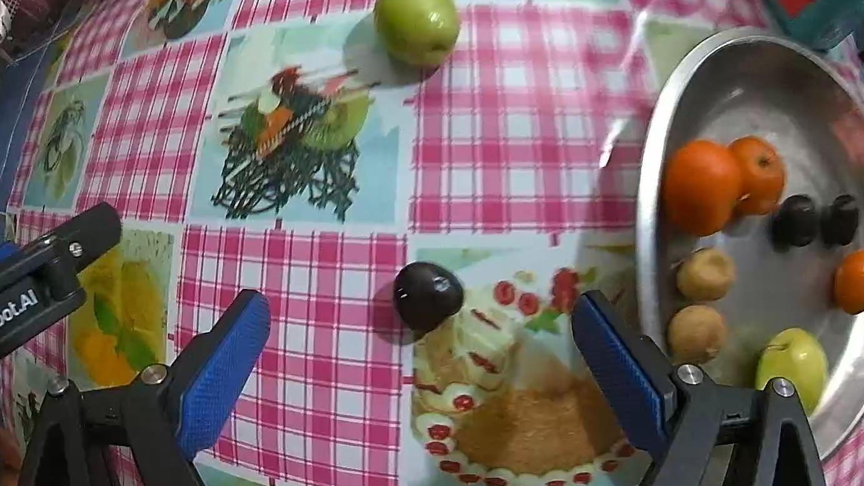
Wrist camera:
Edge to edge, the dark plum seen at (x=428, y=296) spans 2.6cm.
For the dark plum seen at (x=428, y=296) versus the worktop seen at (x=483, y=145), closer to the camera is the dark plum.
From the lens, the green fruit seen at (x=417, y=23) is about 15.4cm away.
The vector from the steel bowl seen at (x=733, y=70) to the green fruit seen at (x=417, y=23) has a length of 16.2cm.
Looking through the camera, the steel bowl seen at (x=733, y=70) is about 14.0cm away.
